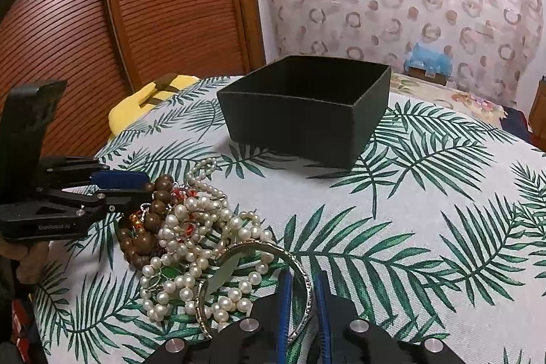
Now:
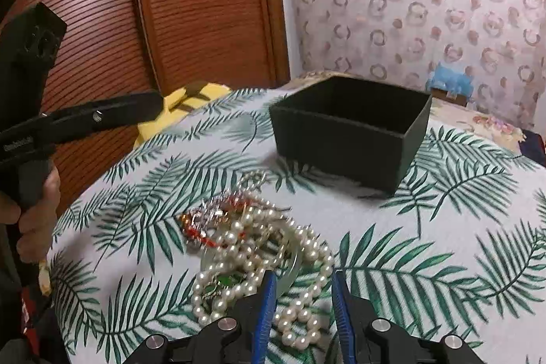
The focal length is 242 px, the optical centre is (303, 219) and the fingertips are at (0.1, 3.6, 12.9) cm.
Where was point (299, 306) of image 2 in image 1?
[237, 295]
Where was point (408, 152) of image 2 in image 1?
[362, 124]
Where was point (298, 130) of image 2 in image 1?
[248, 112]
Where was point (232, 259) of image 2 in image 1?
[175, 251]
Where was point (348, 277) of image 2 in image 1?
[293, 263]
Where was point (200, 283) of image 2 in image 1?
[147, 276]
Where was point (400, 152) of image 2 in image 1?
[351, 124]
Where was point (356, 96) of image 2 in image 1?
[312, 73]
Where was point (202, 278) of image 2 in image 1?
[148, 271]
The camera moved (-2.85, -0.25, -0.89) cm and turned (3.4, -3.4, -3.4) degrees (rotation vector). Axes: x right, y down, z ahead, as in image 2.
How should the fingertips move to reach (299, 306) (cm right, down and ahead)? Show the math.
Same point in image 1: (237, 295)
Lens distortion: small
Corrected for the turn = (237, 295) rotated by (-3.4, 3.4, 3.4) degrees = (246, 306)
Parallax in x = 246 − 299 = -53 px
Pixels from centre = 246 − 303 = -57 px
Depth = (focal length × move right − pixels from centre × move ahead) ÷ parallax = (242 × (-2.85) − (-57) × (-0.89)) ÷ (-53) = (-689.7 − 50.73) ÷ (-53) = -740.43 ÷ (-53) = 14.0 cm
Right of the camera ≈ -0.2 cm
Down from the camera ≈ 5.2 cm
From the fingertips = (right, down, depth) − fingertips = (-0.2, 5.2, 14.0) − (0.1, 3.6, 12.9) = (-0.3, 1.6, 1.1) cm
Would closing now pinch that exact spot? no
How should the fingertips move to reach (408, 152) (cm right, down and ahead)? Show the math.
Same point in image 1: (362, 124)
Lens distortion: too large to triangulate
Estimated depth ≈ 18.0 cm
Right of the camera ≈ 8.6 cm
Down from the camera ≈ -5.5 cm
From the fingertips = (right, down, depth) − fingertips = (8.6, -5.5, 18.0) − (0.1, 3.6, 12.9) = (8.5, -9.1, 5.1) cm
Would closing now pinch that exact spot? no
